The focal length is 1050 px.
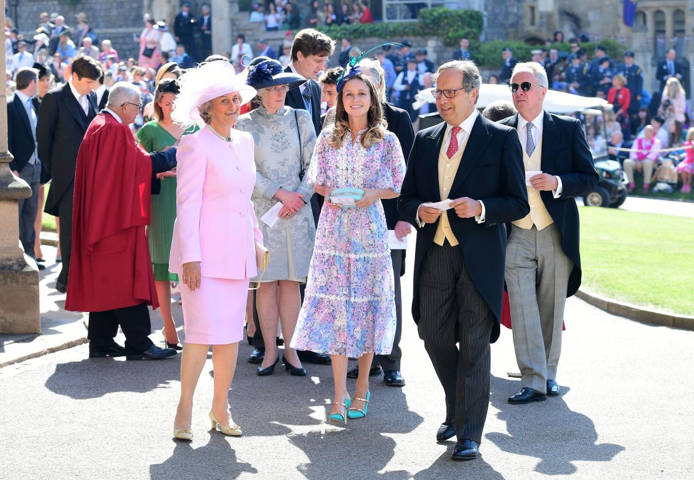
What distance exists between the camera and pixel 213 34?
124ft

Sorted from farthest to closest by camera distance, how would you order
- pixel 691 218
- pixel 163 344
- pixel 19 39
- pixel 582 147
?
pixel 19 39 → pixel 691 218 → pixel 163 344 → pixel 582 147

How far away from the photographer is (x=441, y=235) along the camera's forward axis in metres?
5.52

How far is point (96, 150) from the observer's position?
745cm

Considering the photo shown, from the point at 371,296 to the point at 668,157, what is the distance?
65.3 feet

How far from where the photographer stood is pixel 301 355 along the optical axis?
25.7ft

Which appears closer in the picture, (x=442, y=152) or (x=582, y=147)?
(x=442, y=152)

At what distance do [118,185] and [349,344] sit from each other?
2329 millimetres

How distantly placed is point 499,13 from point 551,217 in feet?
111

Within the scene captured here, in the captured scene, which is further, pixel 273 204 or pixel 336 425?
pixel 273 204

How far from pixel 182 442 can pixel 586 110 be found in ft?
65.8

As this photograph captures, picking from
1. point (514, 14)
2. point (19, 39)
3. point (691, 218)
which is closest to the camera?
point (691, 218)

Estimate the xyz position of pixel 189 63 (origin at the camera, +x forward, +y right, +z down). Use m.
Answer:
(29.69, -4.45, -5.00)

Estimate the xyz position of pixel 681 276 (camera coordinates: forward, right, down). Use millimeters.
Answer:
(11656, 3721, 407)

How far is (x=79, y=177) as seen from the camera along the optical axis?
756 centimetres

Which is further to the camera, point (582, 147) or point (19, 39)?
point (19, 39)

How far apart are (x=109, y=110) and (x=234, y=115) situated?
2.11 meters

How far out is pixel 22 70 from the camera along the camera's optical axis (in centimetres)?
1130

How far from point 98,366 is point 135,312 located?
48cm

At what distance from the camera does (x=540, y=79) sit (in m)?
6.75

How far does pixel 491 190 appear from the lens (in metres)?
5.47

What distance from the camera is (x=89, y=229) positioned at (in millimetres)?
7461

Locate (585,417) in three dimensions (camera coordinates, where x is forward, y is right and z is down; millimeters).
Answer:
(6156, 1400, 1044)
